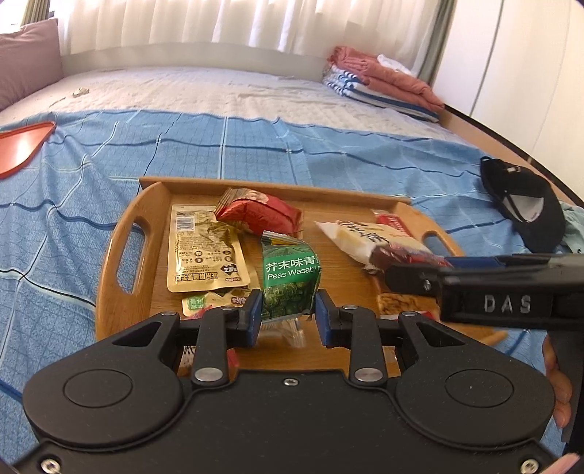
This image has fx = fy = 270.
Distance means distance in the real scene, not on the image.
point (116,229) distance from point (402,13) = 70 inches
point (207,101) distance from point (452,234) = 26 inches
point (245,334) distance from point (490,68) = 57 inches
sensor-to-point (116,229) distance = 8 inches
